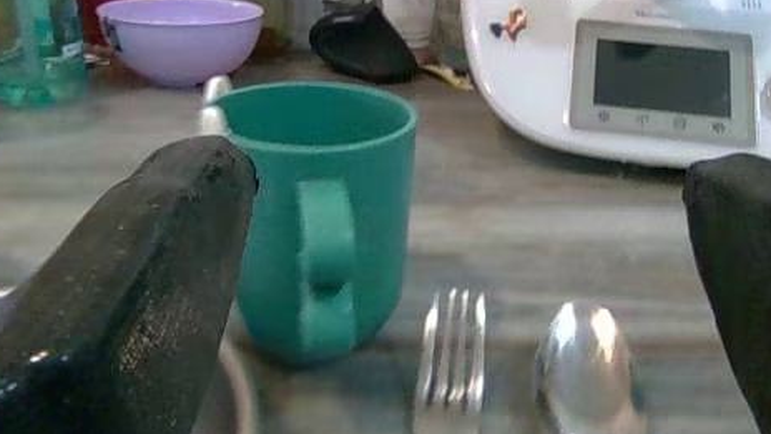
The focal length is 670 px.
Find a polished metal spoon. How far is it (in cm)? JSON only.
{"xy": [590, 391], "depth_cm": 22.6}
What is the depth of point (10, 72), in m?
0.484
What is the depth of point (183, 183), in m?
0.079
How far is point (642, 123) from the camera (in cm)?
44.4
